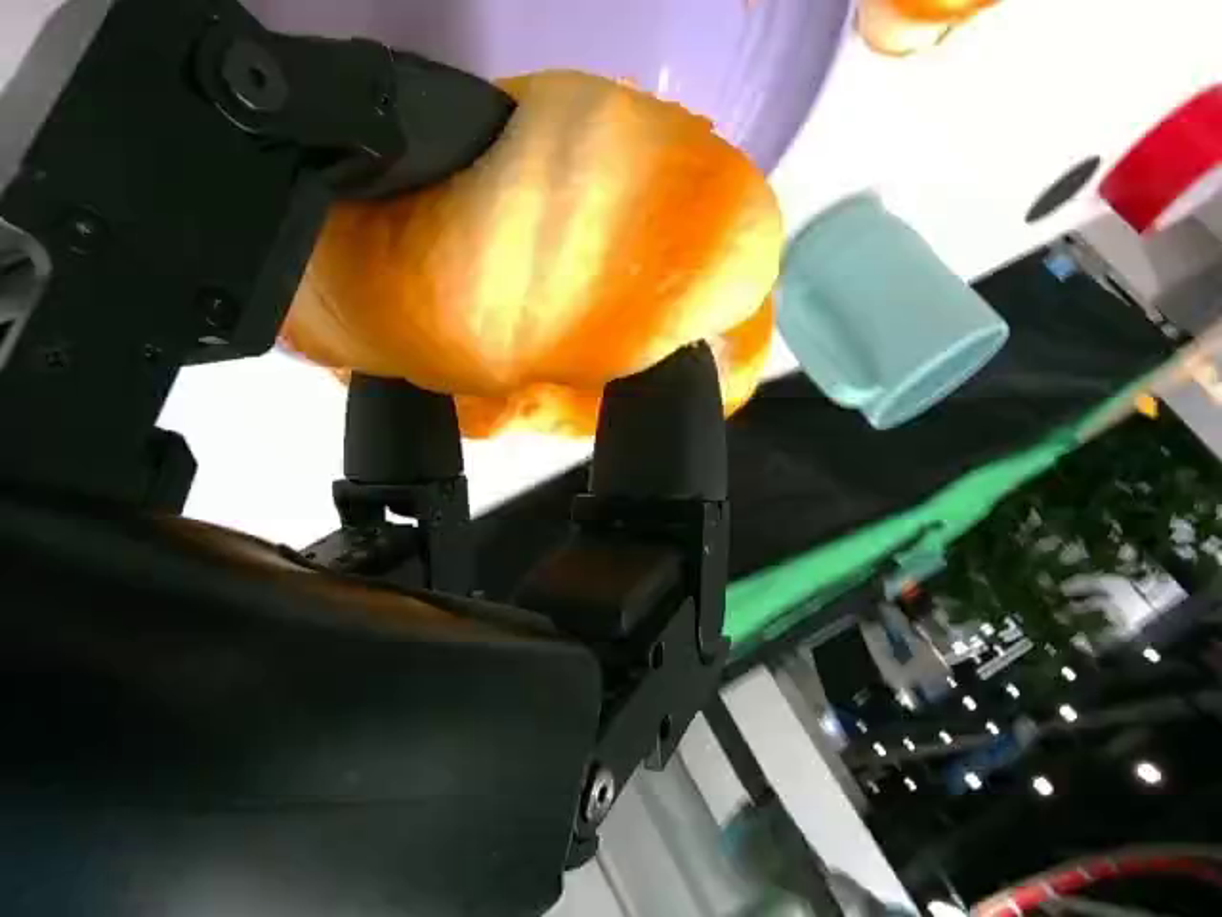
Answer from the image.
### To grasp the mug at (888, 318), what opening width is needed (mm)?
84 mm

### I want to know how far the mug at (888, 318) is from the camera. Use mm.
349 mm

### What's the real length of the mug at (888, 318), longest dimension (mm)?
118 mm

